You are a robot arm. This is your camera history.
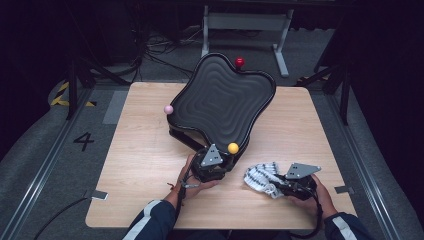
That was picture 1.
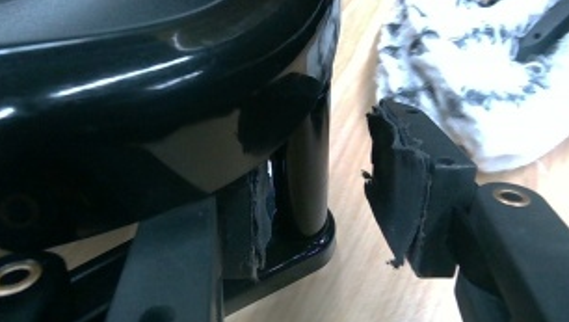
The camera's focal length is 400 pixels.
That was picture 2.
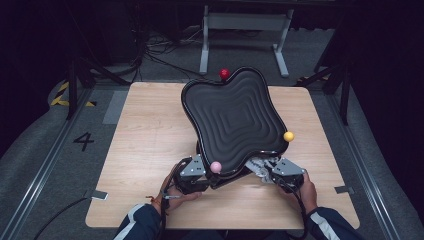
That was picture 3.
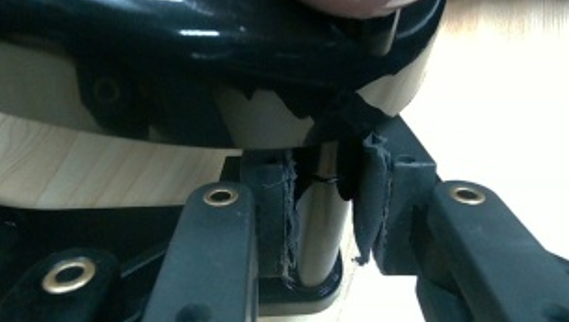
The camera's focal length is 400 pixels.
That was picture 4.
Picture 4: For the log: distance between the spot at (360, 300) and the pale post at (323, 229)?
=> 5.8 centimeters
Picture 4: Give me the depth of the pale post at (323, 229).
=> 10.2 centimeters
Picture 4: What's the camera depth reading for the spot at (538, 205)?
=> 17.2 centimeters
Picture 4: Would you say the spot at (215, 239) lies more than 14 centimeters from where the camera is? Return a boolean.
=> false
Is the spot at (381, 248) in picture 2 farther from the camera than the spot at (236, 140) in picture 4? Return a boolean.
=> true
